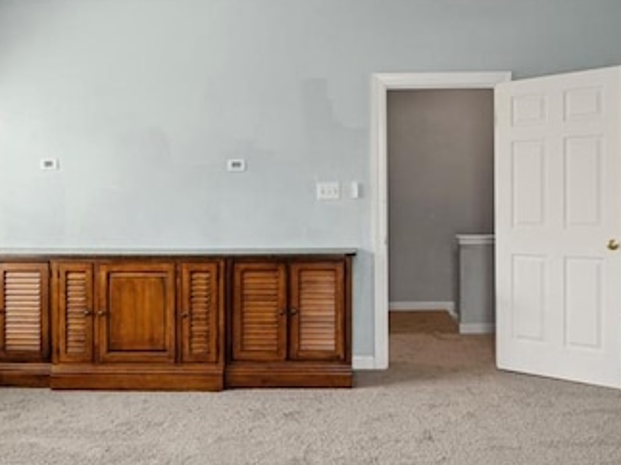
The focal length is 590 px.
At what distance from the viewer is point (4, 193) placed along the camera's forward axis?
4541 mm

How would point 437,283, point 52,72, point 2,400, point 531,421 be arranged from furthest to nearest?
point 437,283 → point 52,72 → point 2,400 → point 531,421

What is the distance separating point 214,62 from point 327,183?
1.21 metres

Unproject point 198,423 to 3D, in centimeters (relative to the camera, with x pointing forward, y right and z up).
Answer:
(329, -59, -103)

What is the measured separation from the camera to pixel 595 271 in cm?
374

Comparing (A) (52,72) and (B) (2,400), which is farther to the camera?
(A) (52,72)

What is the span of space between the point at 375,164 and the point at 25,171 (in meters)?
2.56

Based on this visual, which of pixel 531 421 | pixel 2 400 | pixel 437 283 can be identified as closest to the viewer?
pixel 531 421

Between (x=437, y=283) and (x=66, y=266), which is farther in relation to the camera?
(x=437, y=283)

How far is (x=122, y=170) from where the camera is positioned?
4.46 meters

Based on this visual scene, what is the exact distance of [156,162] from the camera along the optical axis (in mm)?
4430

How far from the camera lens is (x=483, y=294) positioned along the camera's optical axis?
18.1 feet

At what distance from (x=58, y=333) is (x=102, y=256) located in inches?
22.7

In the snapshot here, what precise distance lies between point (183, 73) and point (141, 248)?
130 cm

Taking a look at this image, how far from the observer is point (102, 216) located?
448 cm

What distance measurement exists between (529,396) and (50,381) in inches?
119

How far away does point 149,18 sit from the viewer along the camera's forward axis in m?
4.38

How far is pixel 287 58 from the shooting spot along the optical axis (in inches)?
169

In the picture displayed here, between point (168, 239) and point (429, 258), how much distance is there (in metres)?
3.42

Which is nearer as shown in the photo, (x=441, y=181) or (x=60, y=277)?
(x=60, y=277)

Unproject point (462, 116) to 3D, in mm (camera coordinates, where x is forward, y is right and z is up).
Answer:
(6815, 1796, 1371)

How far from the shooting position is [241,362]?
12.8 feet

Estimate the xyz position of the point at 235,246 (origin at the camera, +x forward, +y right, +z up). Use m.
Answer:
(4.40, -0.53, -0.10)
